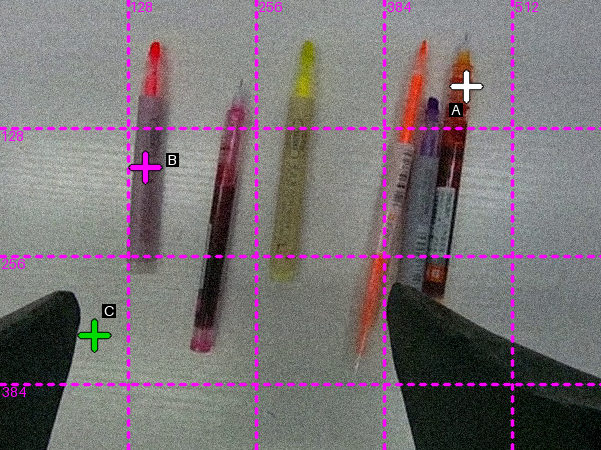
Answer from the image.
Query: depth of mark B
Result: About 23.8 cm.
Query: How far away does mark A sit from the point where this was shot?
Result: About 23.2 cm.
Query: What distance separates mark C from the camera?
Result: About 24.8 cm.
